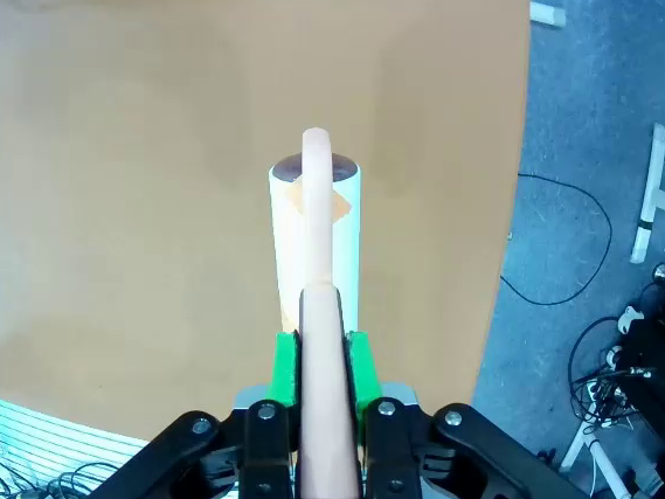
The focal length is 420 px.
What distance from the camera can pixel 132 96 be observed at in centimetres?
36.8

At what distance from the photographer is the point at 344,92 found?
14.15 inches

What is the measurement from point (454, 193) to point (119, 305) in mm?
373

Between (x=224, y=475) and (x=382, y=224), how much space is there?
12.17 inches

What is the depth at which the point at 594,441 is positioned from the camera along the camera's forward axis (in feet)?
4.794

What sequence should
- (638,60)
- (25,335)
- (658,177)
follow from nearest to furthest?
(25,335)
(638,60)
(658,177)

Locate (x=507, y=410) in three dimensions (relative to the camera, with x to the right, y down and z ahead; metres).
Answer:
(0.661, 0.603, 1.425)

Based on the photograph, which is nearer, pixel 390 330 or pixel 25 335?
pixel 390 330

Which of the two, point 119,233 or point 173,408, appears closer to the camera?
point 119,233

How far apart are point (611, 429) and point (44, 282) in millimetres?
2077

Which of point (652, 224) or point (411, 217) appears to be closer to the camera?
point (411, 217)

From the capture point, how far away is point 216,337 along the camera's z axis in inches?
17.12

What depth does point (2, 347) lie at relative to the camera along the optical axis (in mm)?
468

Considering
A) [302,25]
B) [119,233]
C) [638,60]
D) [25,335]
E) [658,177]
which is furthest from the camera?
[658,177]

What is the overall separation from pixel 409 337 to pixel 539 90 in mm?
1041

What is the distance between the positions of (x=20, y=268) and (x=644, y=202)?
164.3 cm

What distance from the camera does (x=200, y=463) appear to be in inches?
3.88

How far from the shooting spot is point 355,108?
1.191 feet

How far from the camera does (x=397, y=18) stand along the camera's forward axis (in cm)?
33.7

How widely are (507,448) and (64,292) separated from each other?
1.633 feet

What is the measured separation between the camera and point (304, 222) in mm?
189

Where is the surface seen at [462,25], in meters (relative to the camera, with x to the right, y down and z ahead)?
(0.117, -0.203, 0.335)

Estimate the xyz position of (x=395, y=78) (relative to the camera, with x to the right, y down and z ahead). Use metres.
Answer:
(0.056, -0.151, 0.353)
